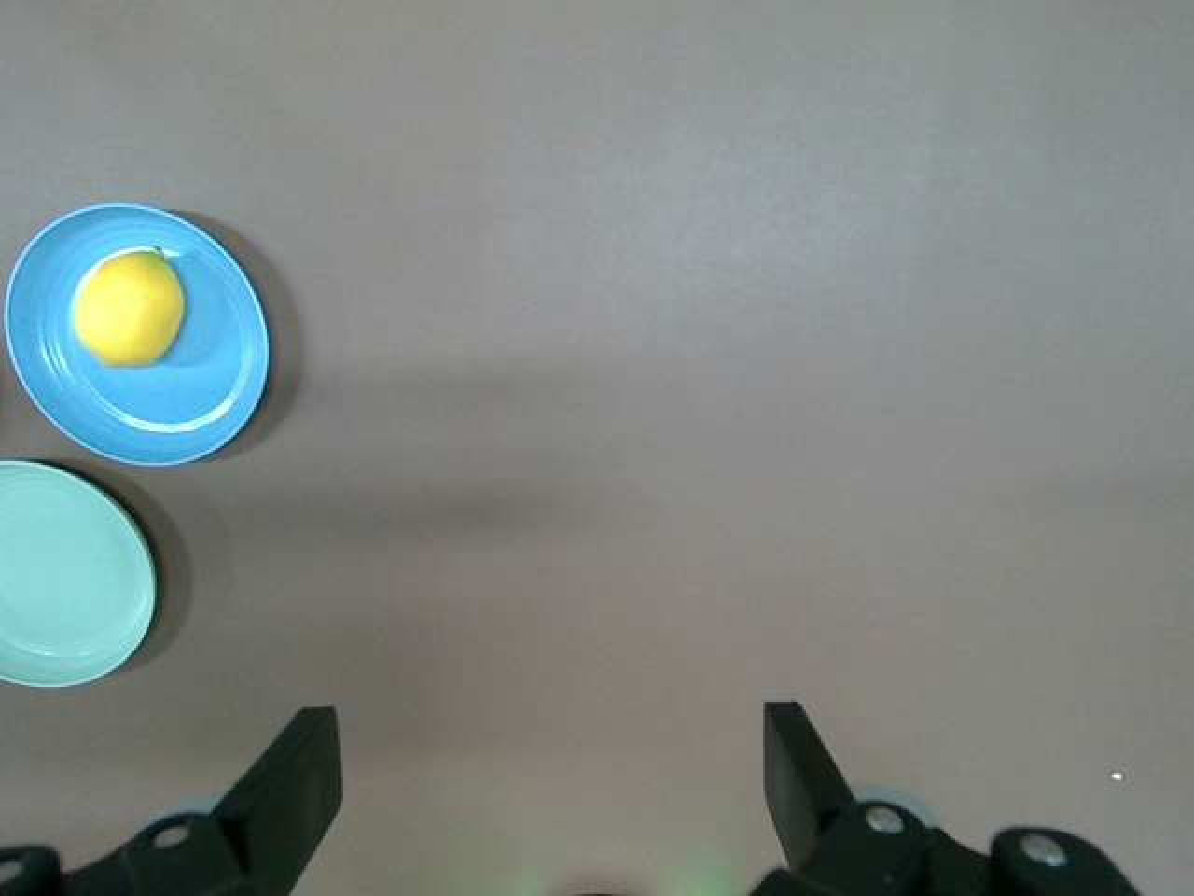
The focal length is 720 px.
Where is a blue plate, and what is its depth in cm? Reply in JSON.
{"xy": [176, 409], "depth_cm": 56.6}
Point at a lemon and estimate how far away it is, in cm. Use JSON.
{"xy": [131, 303], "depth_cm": 50.8}
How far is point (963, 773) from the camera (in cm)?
63.7
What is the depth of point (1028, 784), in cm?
63.8
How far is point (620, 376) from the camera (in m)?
0.567
